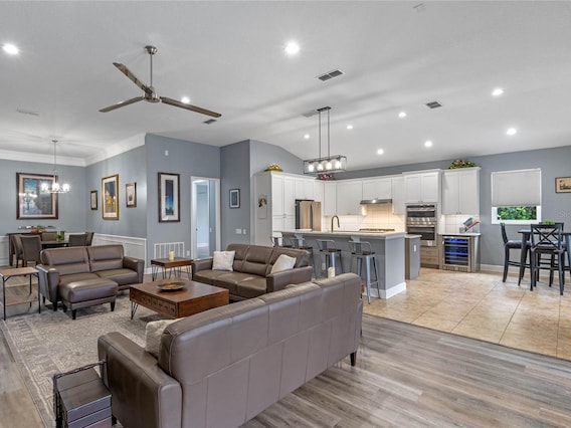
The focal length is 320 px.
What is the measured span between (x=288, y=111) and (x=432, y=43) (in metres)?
2.76

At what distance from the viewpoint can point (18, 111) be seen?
5507 millimetres

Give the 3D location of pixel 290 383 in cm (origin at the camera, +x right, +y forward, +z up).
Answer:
(3, 221, -115)

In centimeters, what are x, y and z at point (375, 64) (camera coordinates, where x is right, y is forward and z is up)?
(114, 418, 190)

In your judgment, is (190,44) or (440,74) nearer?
(190,44)

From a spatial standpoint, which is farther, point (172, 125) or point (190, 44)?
point (172, 125)

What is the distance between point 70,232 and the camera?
9920 millimetres

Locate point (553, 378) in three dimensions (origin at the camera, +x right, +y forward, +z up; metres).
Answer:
(2.25, 2.82, -1.38)

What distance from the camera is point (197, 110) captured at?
3932 millimetres

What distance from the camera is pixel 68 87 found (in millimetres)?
4616

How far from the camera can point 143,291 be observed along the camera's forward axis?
12.7ft

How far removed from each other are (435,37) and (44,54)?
173 inches

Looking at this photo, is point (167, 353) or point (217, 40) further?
point (217, 40)

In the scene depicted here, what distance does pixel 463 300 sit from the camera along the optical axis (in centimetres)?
517

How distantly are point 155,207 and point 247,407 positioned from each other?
246 inches

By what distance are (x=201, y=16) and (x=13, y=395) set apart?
359cm

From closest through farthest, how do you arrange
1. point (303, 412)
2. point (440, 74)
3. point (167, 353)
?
point (167, 353) → point (303, 412) → point (440, 74)

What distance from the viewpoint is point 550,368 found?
118 inches

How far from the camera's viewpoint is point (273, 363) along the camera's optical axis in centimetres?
205

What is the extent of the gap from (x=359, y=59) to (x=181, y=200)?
5.36 meters

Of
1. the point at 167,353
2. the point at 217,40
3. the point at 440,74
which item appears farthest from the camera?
the point at 440,74

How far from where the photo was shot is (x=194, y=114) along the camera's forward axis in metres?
5.95

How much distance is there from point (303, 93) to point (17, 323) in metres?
5.09
